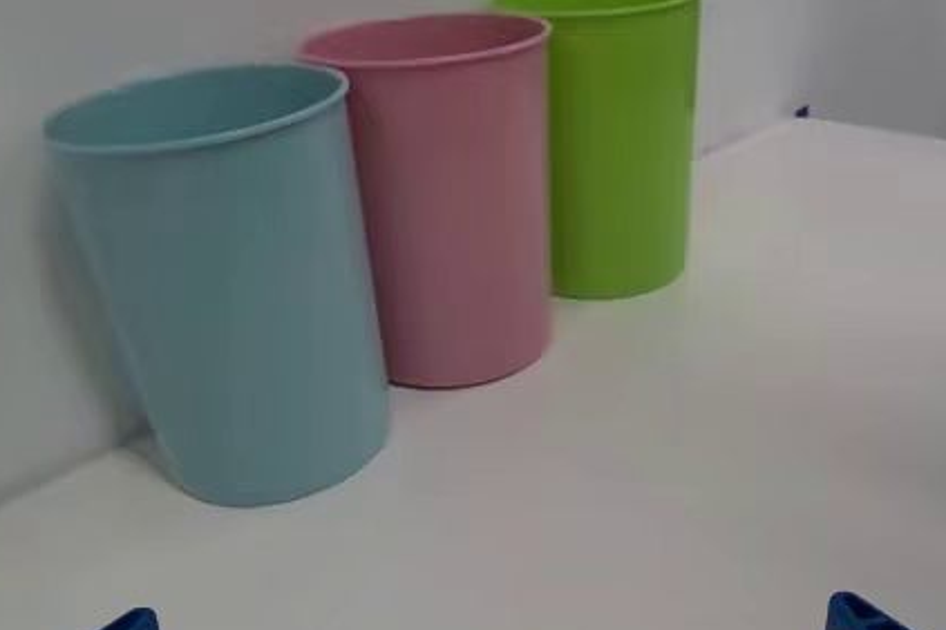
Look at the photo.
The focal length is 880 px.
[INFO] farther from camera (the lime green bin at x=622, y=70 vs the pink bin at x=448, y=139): The lime green bin.
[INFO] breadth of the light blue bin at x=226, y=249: 14.4 cm.
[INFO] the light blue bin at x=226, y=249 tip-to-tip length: 26.7 cm.
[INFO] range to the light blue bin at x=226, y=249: 44.4 cm.
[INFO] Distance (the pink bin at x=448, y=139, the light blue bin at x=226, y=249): 15.6 cm.
